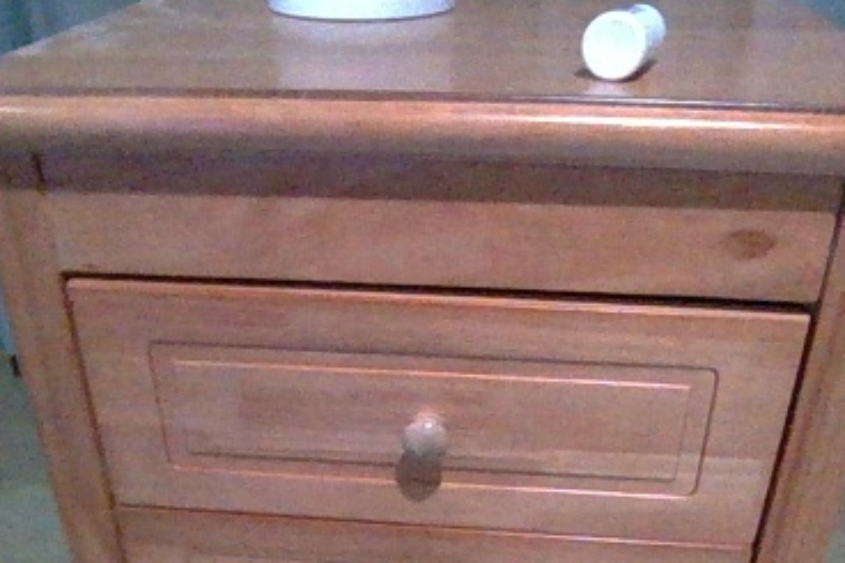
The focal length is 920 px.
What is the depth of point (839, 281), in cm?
44.0
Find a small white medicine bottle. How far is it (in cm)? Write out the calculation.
Location: (621, 37)
Endpoints: (609, 13), (638, 70)
Apparent size = √((638 - 609)² + (70 - 13)²) = 64 px
True size ≈ 3.0 cm
Depth = focal length · true size / apparent size = 920 · 3.0 / 64 = 43.1 cm
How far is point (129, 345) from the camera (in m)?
0.493
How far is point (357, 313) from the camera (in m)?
0.470
